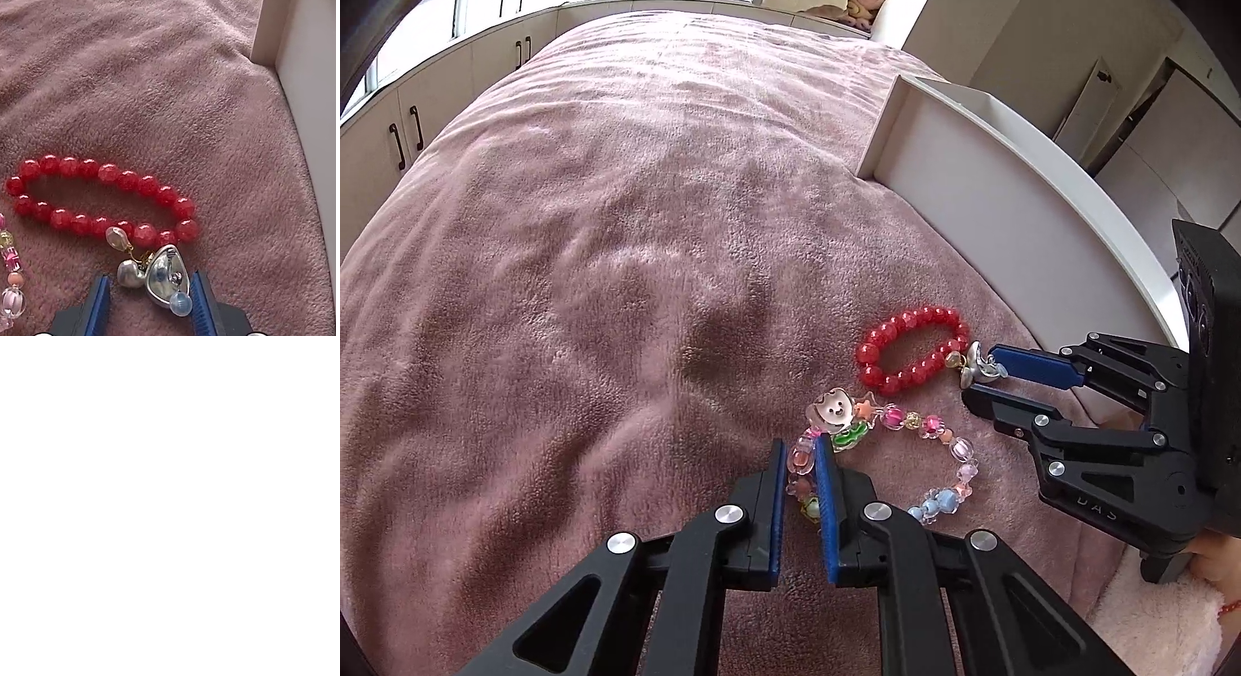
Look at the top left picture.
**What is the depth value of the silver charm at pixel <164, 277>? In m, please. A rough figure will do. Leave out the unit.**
0.12

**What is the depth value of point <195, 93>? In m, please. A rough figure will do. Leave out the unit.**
0.18

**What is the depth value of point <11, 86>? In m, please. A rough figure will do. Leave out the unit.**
0.17

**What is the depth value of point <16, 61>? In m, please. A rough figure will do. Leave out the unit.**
0.18

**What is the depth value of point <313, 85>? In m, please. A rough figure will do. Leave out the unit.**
0.16

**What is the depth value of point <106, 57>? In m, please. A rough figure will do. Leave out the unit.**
0.18

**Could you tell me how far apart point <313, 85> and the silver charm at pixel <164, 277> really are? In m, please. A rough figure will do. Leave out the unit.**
0.12

